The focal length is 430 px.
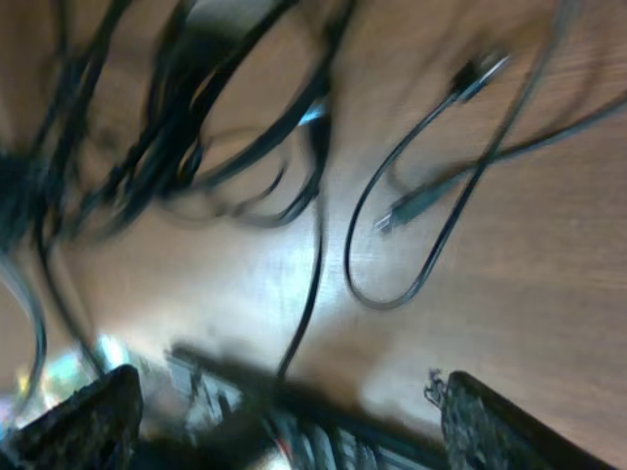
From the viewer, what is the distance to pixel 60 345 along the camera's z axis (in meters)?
0.781

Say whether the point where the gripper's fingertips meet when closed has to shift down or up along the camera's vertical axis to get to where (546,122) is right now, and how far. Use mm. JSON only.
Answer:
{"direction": "up", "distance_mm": 88}

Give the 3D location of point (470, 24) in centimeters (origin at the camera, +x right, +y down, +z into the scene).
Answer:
(7.7, -10.3, 20.8)

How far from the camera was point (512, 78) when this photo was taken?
0.205 meters

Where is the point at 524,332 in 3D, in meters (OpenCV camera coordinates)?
(0.121, 0.056, 0.247)

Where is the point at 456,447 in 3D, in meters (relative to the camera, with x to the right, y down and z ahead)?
(0.029, 0.044, 0.088)

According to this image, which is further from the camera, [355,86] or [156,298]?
[156,298]

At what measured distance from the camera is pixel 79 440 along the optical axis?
0.067m

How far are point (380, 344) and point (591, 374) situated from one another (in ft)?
0.442

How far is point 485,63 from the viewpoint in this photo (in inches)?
8.29

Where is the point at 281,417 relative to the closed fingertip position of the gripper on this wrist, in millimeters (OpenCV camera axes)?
(-26, 139, 307)

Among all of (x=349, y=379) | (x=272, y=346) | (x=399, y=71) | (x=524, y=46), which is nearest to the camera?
(x=524, y=46)

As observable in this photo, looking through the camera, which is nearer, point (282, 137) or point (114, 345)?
point (282, 137)

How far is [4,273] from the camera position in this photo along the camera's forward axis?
2.343 ft

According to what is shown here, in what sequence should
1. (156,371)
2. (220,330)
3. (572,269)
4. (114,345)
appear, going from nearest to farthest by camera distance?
1. (572,269)
2. (220,330)
3. (156,371)
4. (114,345)

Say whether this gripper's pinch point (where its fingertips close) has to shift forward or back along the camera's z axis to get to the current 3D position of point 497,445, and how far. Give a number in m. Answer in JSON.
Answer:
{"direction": "back", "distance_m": 0.023}

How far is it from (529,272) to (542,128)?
0.251 ft

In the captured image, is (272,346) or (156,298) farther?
(156,298)

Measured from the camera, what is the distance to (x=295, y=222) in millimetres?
337

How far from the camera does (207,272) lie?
17.96 inches

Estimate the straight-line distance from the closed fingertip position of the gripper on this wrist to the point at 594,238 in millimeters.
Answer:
181

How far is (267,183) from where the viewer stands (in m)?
0.343

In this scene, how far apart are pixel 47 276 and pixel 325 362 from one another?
63.9 centimetres

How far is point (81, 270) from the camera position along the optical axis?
0.744 metres

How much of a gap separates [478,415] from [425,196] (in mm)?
191

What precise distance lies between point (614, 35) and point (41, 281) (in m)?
0.871

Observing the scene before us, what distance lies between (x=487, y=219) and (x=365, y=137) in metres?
0.089
